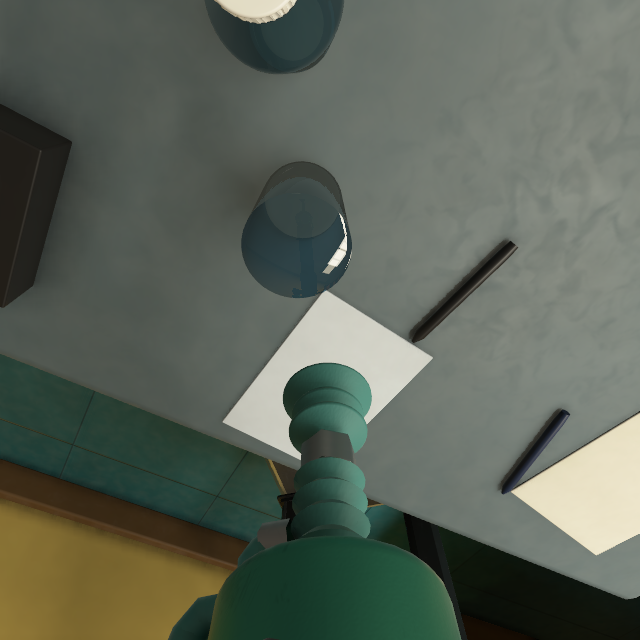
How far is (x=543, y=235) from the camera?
0.42 m

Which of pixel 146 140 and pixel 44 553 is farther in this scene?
pixel 44 553

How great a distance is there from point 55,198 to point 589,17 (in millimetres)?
470

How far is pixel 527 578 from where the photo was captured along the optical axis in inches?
77.21

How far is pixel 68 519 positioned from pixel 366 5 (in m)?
1.85

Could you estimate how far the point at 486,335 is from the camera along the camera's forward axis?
18.89 inches

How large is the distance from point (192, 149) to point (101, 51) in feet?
0.31

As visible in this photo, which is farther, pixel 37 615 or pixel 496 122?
pixel 37 615

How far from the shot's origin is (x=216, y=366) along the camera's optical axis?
0.50 metres

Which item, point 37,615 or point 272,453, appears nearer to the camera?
point 272,453

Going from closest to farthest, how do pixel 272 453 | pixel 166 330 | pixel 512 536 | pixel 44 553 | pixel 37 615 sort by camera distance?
1. pixel 166 330
2. pixel 272 453
3. pixel 512 536
4. pixel 37 615
5. pixel 44 553

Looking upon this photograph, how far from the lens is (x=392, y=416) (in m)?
0.54

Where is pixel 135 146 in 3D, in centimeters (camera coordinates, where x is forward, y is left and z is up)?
(38.3, 16.1, 15.2)

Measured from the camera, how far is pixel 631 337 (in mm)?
481

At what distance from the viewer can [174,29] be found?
1.117 ft

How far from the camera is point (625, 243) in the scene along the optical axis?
1.403ft

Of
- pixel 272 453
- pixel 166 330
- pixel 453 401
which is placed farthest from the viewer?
pixel 272 453

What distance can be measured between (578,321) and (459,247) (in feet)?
0.54

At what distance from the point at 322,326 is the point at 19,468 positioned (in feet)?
5.39

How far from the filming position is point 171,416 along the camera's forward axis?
53.8cm

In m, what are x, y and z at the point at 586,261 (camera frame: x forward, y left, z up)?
(0.437, -0.266, 0.058)

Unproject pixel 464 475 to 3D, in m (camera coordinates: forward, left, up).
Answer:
(0.590, -0.195, -0.209)

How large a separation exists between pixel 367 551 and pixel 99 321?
475mm
